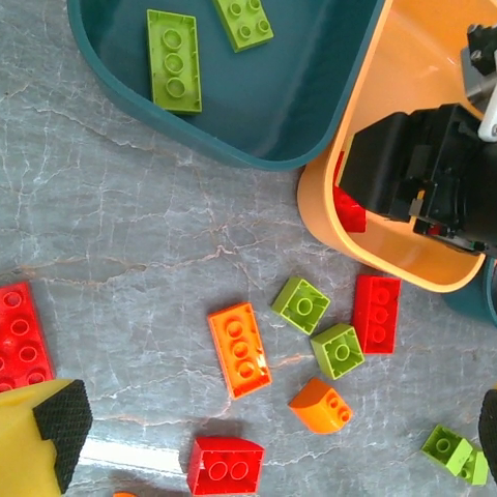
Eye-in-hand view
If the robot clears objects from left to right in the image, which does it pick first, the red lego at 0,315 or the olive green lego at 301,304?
the red lego
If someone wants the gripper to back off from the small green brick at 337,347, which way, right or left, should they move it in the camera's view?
left
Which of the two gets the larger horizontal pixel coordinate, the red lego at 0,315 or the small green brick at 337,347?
the small green brick
